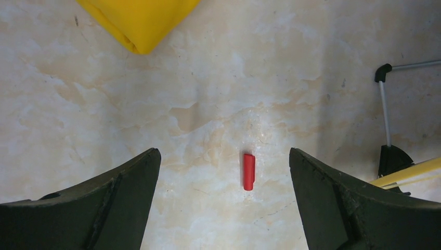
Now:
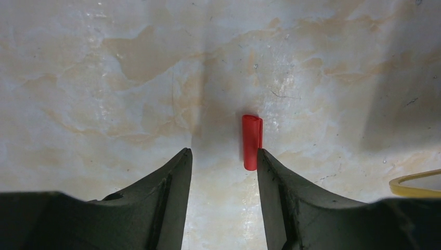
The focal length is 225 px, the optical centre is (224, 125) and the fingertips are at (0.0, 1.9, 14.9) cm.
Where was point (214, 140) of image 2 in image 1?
[225, 170]
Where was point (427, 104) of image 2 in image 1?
[347, 151]
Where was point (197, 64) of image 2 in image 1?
[219, 123]
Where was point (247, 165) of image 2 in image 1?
[246, 187]
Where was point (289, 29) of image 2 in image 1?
[268, 107]
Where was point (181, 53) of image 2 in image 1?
[212, 117]
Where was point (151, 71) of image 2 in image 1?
[194, 125]
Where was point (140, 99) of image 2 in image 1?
[185, 141]
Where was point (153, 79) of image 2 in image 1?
[194, 130]
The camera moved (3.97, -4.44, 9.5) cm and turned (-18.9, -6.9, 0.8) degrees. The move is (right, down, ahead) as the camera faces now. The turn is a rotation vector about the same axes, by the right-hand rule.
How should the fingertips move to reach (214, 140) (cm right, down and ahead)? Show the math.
Match in image 1: (225, 170)
Lens distortion: small
With the camera's turn undone = (225, 170) rotated by (18.9, 6.9, -0.8) degrees = (252, 95)
Disparity in y = 95 - 140 = -45 px
Pixels from centre = 95 - 125 = -30 px
Depth = (focal length * move down - pixels from centre * move ahead) / disparity = (225 * (-4.44) - (-30) * 9.5) / (-45) = (-999 - (-285)) / (-45) = -714 / (-45) = 15.9 cm
Right of the camera = (x - centre x) * depth / focal length = (214 - 224) * 15.9 / 225 = -0.7 cm
Down from the camera = (y - centre y) * depth / focal length = (140 - 125) * 15.9 / 225 = 1.1 cm
From the fingertips = (right, down, depth) - fingertips = (-0.7, 1.1, 15.9) - (0.0, 1.9, 14.9) = (-0.7, -0.8, 1.0) cm
Would closing now pinch that exact spot? maybe
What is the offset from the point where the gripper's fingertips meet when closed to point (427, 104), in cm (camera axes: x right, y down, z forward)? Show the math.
Match in image 1: (347, 151)
Lens distortion: small
With the camera's turn undone = (347, 151) rotated by (18.9, 6.9, -0.8) degrees = (388, 73)
Disparity in x = 388 - 427 = -39 px
Pixels from centre = 388 - 224 = 164 px
Depth = (focal length * move right - pixels from centre * move ahead) / disparity = (225 * 3.97 - 164 * 9.5) / (-39) = (893.25 - 1558) / (-39) = -664.75 / (-39) = 17.0 cm
Right of the camera: about 15.5 cm
Down from the camera: about -1.6 cm
From the fingertips = (right, down, depth) - fingertips = (15.5, -1.6, 17.0) - (0.0, 1.9, 14.9) = (15.5, -3.5, 2.1) cm
Would closing now pinch that exact spot? no
